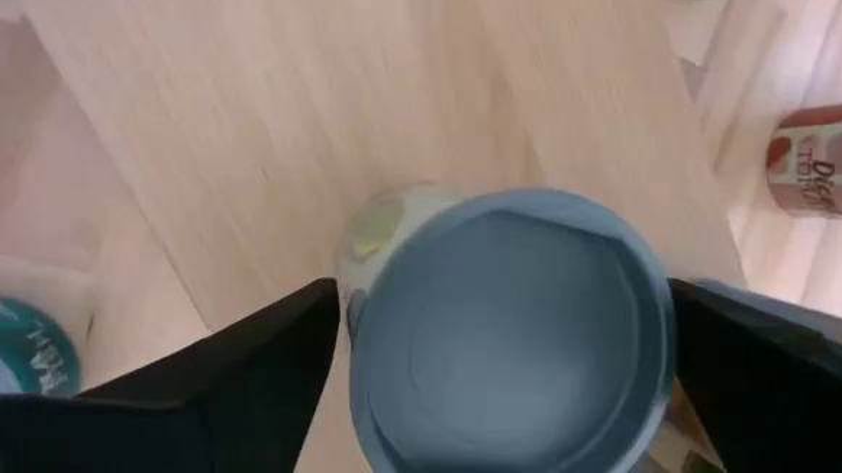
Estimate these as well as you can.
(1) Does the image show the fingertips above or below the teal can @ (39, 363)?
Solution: In the image, the fingertips are above the teal can @ (39, 363).
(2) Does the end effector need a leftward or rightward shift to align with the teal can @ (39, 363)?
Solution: Should be left.
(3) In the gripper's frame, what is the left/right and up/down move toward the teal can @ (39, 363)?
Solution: Go 15.4 cm to the left and 4.7 cm down.
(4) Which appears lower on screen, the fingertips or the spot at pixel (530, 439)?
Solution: In the image, the spot at pixel (530, 439) appears lower than the fingertips.
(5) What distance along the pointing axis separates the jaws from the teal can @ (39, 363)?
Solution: 3.3 cm ahead.
